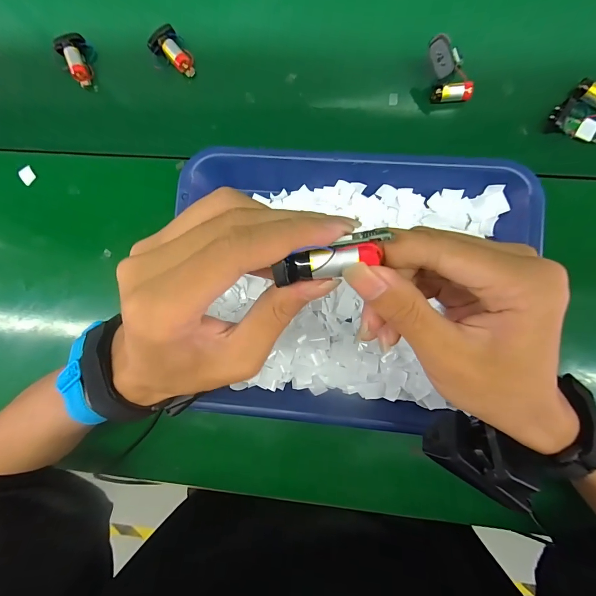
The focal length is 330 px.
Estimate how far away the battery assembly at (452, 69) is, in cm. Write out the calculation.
Opposite edges: (443, 34), (446, 103)
Physical size ≈ 6.7 cm
Apparent size = √((446 - 443)² + (103 - 34)²) = 69 px
Depth = focal length × physical size / apparent size = 330 × 6.7 / 69 = 32.0 cm
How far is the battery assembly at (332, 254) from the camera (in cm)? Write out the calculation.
Opposite edges: (272, 273), (393, 236)
Physical size ≈ 5.3 cm
Apparent size = √((393 - 272)² + (273 - 236)²) = 127 px
Depth = focal length × physical size / apparent size = 330 × 5.3 / 127 = 13.8 cm
